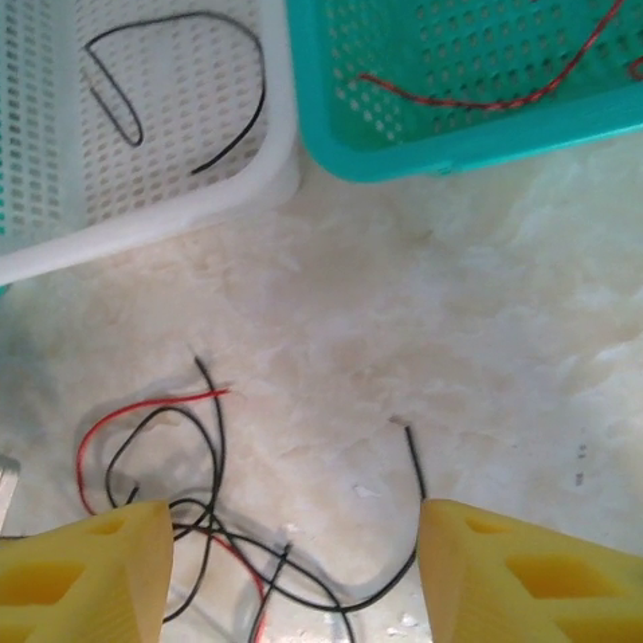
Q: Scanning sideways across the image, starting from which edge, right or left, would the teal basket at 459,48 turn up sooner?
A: right
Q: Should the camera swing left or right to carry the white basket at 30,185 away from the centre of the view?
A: right
